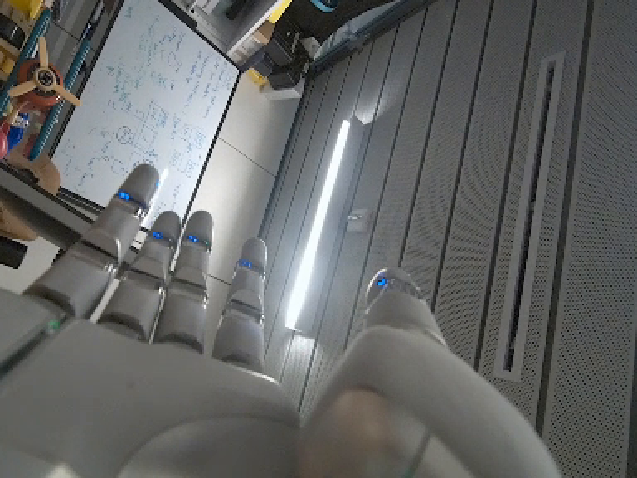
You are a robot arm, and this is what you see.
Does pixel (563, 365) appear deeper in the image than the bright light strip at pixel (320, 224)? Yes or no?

no

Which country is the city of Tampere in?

Tampere is in Finland.

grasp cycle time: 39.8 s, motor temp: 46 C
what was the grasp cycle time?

39.8 s

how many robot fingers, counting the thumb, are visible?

There are five, counting the thumb.

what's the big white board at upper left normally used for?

Writing and sketching notes.

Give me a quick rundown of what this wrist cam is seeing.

A silvery robotic hand with small blue lights on its fingers is in the foreground, with a grey slatted ceiling and a lit light strip behind it. A whiteboard covered in handwriting is at the upper left, next to some cluttered shelving. The view is tilted and looks upward.

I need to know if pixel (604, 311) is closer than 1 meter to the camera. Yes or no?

no

